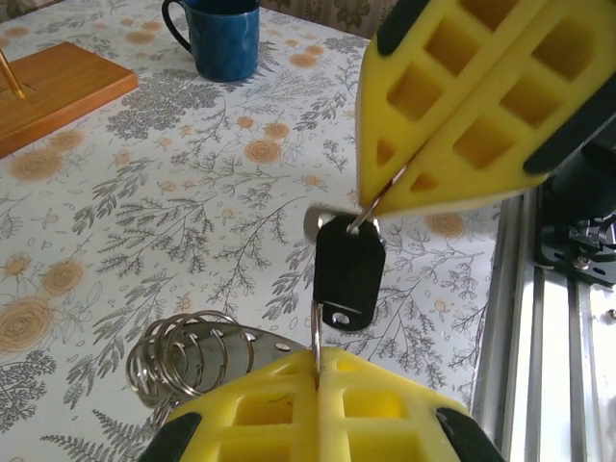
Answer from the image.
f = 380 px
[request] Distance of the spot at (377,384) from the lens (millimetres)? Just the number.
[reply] 72
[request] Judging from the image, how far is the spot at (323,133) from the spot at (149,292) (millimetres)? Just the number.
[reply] 262
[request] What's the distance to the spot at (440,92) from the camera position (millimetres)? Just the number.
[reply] 84
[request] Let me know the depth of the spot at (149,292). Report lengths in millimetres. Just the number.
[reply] 287
